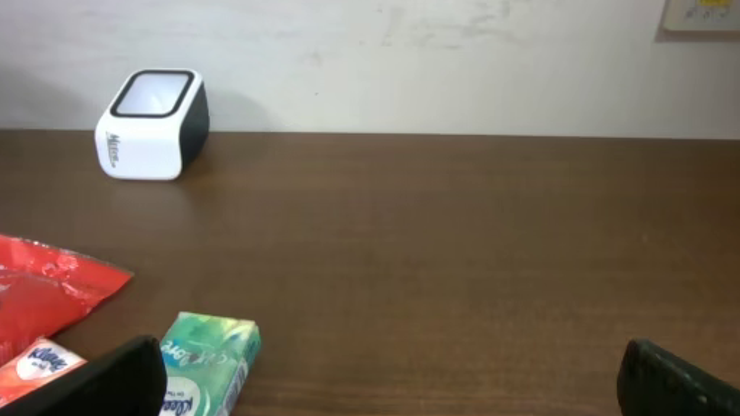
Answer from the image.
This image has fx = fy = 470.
Operator: Is the packet at [35, 286] positioned to the left or right of the gripper in this frame?
Options: right | left
Robot: left
